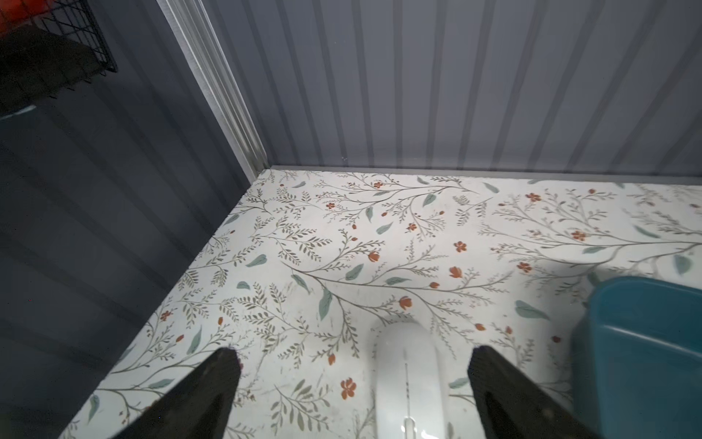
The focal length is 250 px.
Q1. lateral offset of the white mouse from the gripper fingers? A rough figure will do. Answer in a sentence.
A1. The off-center distance of the white mouse from the gripper centerline is 5 centimeters right.

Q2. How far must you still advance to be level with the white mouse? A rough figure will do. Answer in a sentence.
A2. The approach-axis offset between the TCP and the white mouse is 7 centimeters.

